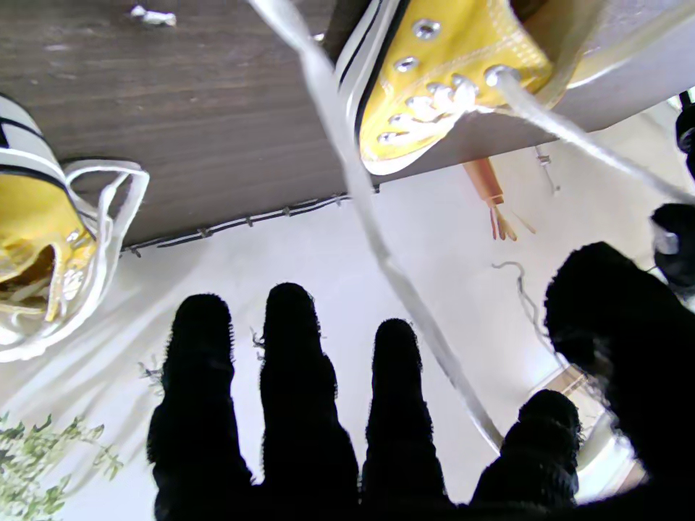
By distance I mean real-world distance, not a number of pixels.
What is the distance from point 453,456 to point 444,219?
0.300 metres

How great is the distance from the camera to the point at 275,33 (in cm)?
16.1

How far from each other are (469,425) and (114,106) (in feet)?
1.538

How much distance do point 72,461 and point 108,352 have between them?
9.4 cm

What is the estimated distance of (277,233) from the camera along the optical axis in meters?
0.481

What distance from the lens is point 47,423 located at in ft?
1.121

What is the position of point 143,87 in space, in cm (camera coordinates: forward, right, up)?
(16.5, -8.3, 7.1)

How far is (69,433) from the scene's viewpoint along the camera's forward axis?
345 millimetres

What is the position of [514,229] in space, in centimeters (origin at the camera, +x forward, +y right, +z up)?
(57.4, 24.7, 4.5)

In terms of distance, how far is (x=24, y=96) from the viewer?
0.483 ft

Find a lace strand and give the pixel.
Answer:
[365, 218]

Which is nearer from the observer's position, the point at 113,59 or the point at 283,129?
the point at 113,59

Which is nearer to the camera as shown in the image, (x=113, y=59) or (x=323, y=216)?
(x=113, y=59)

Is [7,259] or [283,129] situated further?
[283,129]

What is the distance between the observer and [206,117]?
0.205 m

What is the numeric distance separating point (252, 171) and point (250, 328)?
201mm

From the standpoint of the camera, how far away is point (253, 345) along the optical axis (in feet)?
1.427

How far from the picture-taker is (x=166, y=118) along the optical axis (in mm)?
193
